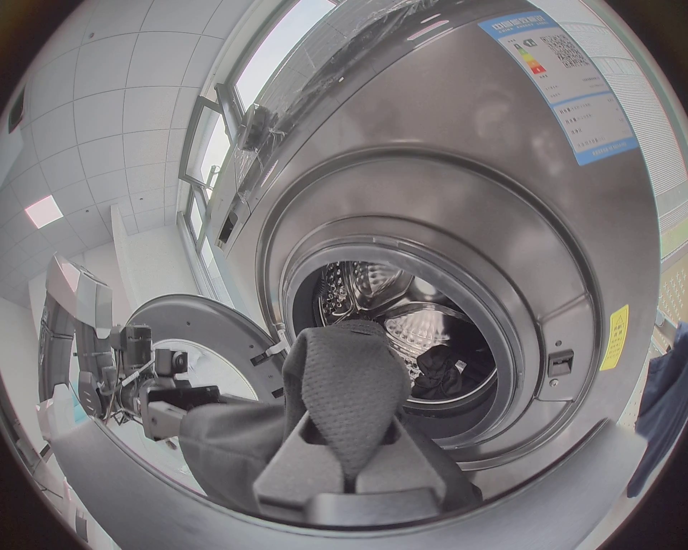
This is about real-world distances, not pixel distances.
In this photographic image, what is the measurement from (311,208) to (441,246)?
0.129m

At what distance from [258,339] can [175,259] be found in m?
3.938

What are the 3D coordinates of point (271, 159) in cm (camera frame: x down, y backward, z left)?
(-12.7, -17.5, 8.1)

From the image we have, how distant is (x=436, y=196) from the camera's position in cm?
11.1

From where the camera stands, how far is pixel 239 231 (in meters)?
0.281

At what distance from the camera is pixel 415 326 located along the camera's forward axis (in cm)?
48.9

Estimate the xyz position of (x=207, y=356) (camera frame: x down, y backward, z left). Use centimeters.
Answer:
(15.1, -27.4, 25.2)

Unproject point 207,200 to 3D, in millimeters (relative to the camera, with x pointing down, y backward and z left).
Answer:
(-1063, -2171, 1965)

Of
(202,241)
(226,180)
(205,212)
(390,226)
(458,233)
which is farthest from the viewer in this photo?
(202,241)

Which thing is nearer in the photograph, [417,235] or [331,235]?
[417,235]

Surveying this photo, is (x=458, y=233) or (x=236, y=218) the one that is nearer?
(x=458, y=233)

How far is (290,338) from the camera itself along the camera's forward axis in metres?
0.306

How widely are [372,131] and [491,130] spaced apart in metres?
0.078

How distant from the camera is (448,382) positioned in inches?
11.70

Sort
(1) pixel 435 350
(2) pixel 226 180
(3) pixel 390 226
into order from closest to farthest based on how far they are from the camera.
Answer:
(3) pixel 390 226 < (2) pixel 226 180 < (1) pixel 435 350

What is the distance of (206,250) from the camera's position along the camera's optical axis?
108.87 inches

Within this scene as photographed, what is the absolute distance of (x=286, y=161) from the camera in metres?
0.166

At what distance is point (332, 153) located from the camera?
0.137 m

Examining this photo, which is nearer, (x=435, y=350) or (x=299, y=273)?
(x=299, y=273)

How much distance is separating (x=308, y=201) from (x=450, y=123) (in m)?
0.143

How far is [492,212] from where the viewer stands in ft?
0.305

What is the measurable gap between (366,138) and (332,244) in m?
0.098

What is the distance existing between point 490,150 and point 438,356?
0.367m
